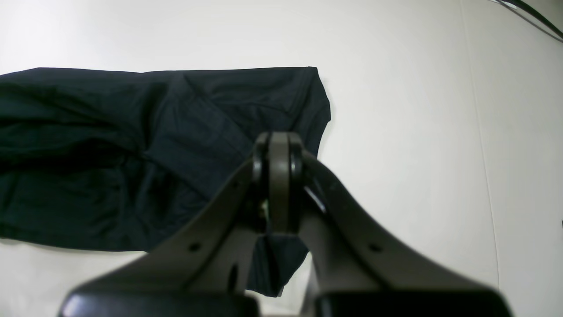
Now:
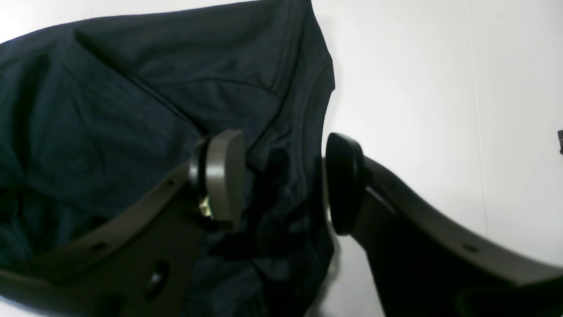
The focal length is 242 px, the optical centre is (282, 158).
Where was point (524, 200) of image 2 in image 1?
[537, 284]
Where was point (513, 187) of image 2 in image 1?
[525, 268]
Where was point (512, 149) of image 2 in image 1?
[522, 233]
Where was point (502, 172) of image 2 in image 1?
[512, 251]
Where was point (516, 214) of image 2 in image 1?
[529, 295]
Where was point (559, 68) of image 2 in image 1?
out of view
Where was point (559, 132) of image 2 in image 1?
out of view
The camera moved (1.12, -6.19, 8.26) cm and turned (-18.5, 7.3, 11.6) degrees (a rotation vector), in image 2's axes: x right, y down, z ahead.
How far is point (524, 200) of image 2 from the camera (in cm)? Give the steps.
In image 1: (537, 284)
Lens distortion: too large to triangulate
Depth by eye ≈ 27.8 cm
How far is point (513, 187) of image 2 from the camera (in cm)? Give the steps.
In image 1: (525, 268)
Lens distortion: small
Without the rotation = (525, 268) rotated by (18.5, -7.3, -11.6) degrees = (466, 138)
Parallax in y = 138 − 187 = -49 px
Pixels from centre = 138 − 158 = -20 px
Depth = (focal length × move down − pixels from centre × move ahead) ÷ parallax = (242 × (-6.19) − (-20) × 8.26) ÷ (-49) = (-1497.98 − (-165.2)) ÷ (-49) = -1332.78 ÷ (-49) = 27.2 cm
